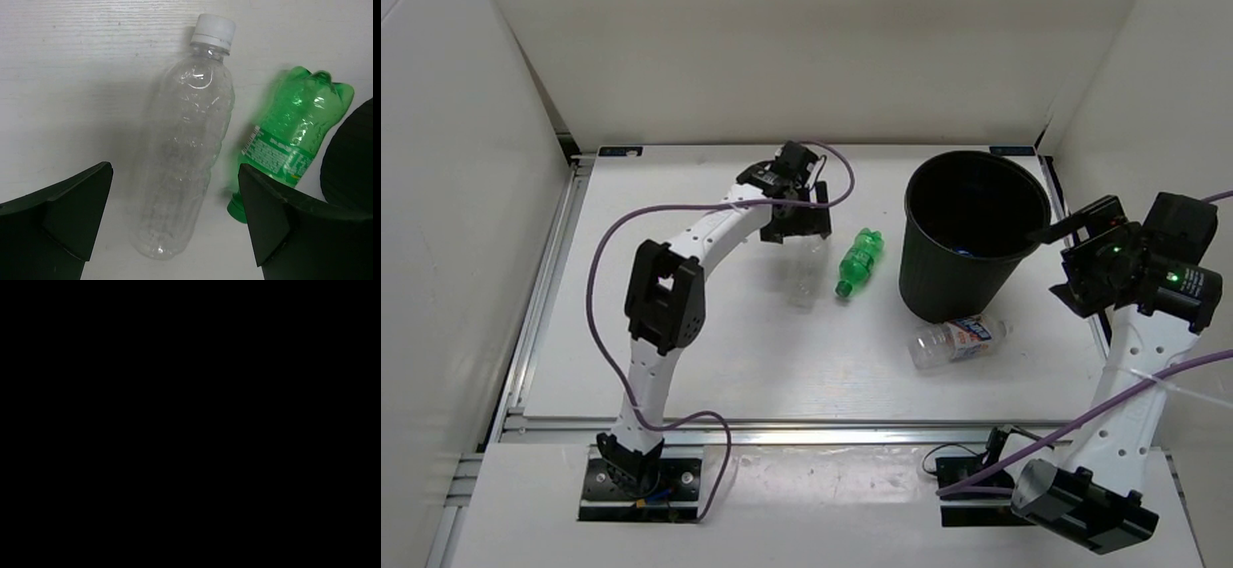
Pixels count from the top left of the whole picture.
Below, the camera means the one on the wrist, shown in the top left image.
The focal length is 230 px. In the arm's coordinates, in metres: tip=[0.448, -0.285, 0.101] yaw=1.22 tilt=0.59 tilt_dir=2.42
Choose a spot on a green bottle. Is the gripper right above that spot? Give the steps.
Green bottle: pixel (291, 141)
Going straight down, the gripper lands at: (157, 132)
Offset right in the picture ~ 0.109 m
Offset up in the picture ~ 0.001 m
Picture right, in the arm's axes = (cos(yaw), sin(yaw)) = (cos(1.22), sin(1.22)) = (0.344, 0.939)
Picture up, in the arm's axes = (-sin(yaw), cos(yaw)) = (-0.939, 0.344)
Move = offset right * picture right + offset up * picture up = 0.109 * (0.344, 0.939) + 0.001 * (-0.939, 0.344) = (0.037, 0.103) m
Target = tip + move = (0.448, -0.285) + (0.037, 0.103) = (0.485, -0.182) m
Distance to move = sqrt(0.037**2 + 0.103**2) = 0.109 m
Lined up (within 0.02 m)? 0.109 >= 0.02, so no
